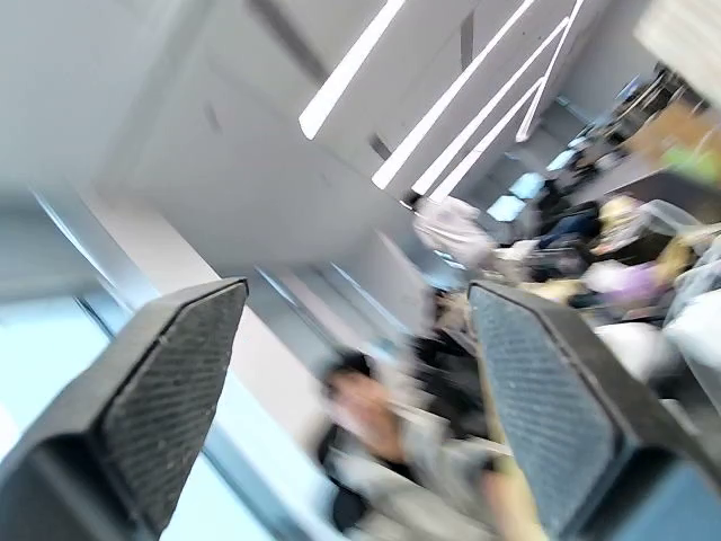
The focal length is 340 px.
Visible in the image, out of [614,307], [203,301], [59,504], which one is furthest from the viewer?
[614,307]

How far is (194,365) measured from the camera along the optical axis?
0.070m

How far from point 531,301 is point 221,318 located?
0.070m

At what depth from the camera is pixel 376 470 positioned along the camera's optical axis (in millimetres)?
938

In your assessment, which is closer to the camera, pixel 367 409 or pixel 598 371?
pixel 598 371

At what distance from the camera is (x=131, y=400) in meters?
0.052

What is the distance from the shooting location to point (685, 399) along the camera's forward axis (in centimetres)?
48.1

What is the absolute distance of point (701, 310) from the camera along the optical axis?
1.531 feet

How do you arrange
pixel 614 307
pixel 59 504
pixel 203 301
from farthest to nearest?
pixel 614 307 → pixel 203 301 → pixel 59 504

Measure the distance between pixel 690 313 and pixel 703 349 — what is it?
0.053m

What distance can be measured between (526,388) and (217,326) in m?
0.069

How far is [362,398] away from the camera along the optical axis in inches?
38.10

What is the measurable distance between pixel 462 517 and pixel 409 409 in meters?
0.284

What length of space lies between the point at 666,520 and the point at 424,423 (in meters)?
1.017

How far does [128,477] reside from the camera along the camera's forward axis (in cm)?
5.1

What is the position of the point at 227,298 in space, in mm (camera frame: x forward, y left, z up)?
(86, 33, -5)

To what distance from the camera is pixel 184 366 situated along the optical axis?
6.6 centimetres

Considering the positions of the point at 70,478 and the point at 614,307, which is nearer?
the point at 70,478

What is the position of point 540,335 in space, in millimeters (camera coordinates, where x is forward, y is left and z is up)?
(64, -34, -10)

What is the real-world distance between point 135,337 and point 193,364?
0.48 inches

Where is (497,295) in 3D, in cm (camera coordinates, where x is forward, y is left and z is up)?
(8.3, -3.4, -0.4)

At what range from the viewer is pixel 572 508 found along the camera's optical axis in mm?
52

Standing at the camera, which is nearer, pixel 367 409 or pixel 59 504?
pixel 59 504
